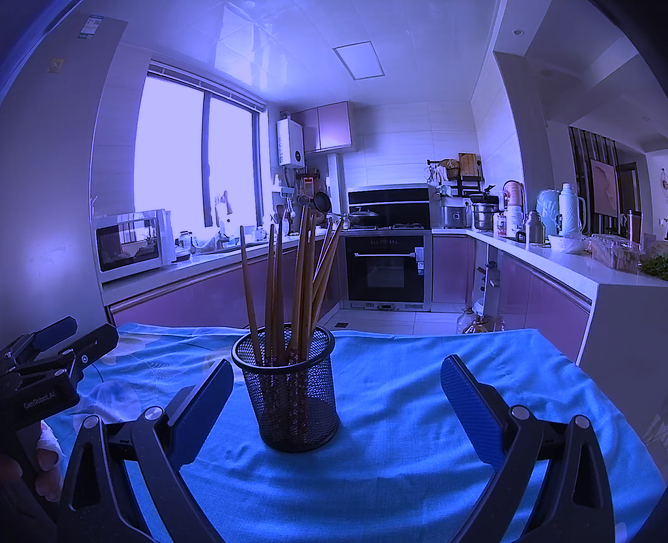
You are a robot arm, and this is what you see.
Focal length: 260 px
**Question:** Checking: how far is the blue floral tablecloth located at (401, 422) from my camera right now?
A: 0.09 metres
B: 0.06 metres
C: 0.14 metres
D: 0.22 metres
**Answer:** D: 0.22 metres

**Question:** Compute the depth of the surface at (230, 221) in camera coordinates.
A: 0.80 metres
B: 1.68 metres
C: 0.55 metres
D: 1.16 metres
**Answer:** B: 1.68 metres

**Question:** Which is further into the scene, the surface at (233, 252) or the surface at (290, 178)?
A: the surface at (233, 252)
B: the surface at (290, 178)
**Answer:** B: the surface at (290, 178)

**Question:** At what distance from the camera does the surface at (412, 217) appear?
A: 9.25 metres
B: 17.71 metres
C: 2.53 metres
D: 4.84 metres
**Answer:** C: 2.53 metres

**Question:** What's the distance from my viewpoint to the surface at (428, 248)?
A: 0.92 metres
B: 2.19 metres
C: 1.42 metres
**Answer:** B: 2.19 metres

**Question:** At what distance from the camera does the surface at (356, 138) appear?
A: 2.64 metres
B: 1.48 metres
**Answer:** A: 2.64 metres

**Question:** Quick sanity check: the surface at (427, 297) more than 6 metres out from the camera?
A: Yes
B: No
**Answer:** B: No

